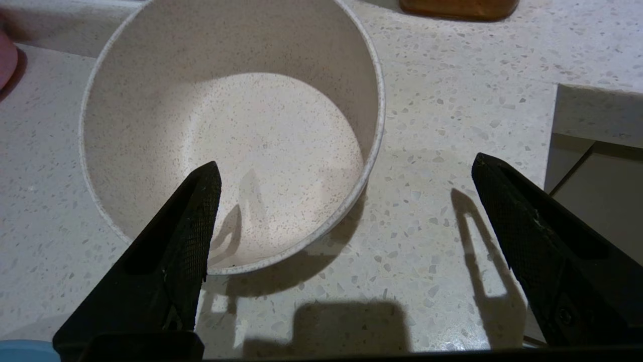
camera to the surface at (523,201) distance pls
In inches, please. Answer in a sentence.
From the lens, the surface at (523,201) is about 3.8 in away.

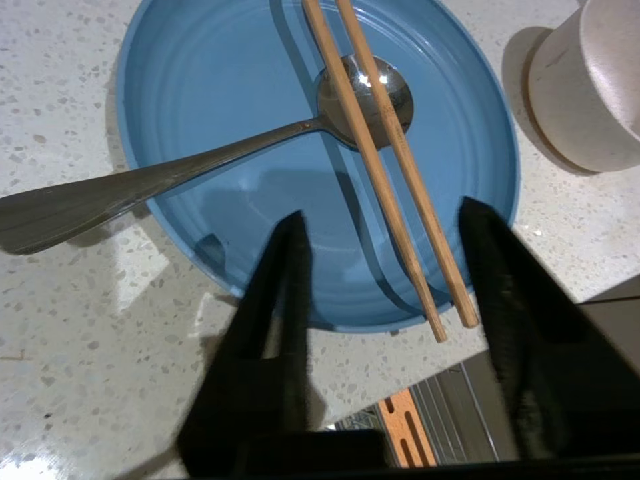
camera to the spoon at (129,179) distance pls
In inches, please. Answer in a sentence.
From the lens, the spoon at (129,179) is about 7.5 in away.

